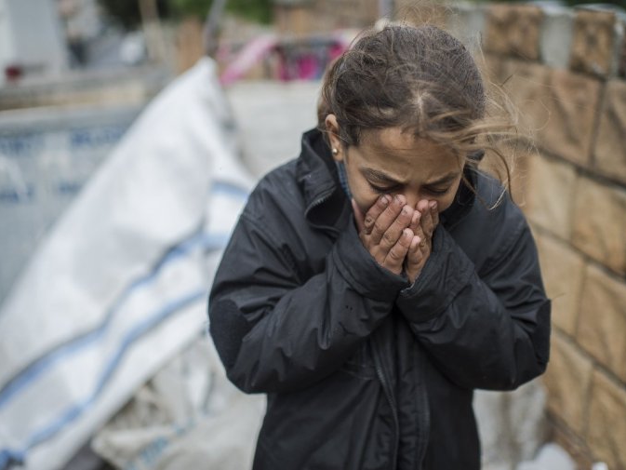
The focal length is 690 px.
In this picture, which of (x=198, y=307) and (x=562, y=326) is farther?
(x=198, y=307)

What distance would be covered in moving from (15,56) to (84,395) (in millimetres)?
6354

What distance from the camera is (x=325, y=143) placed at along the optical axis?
4.91 ft

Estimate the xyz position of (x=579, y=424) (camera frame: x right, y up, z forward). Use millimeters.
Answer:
(989, -703, 2526)

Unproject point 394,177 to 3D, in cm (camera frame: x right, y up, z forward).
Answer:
(15, 11, 129)

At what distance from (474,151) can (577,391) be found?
1548mm

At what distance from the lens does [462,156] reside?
50.2 inches

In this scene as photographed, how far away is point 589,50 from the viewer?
235 centimetres

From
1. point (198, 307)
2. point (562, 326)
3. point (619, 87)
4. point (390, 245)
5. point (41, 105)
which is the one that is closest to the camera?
point (390, 245)

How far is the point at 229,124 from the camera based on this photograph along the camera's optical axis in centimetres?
386

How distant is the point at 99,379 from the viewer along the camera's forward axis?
2.94 meters

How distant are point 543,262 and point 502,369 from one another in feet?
4.72

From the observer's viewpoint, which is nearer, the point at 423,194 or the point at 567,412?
the point at 423,194

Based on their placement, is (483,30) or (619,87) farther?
(483,30)

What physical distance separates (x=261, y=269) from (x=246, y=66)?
11.5 ft

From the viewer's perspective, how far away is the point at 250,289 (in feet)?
4.80

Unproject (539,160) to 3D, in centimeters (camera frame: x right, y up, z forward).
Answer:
(91, 30, 275)

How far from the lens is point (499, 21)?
9.89ft

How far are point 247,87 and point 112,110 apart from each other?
104 centimetres

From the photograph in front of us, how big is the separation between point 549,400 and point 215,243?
5.35ft

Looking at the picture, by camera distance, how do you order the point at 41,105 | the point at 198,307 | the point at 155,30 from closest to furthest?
1. the point at 198,307
2. the point at 41,105
3. the point at 155,30

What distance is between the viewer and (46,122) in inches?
150

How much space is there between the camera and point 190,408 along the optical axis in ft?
9.50
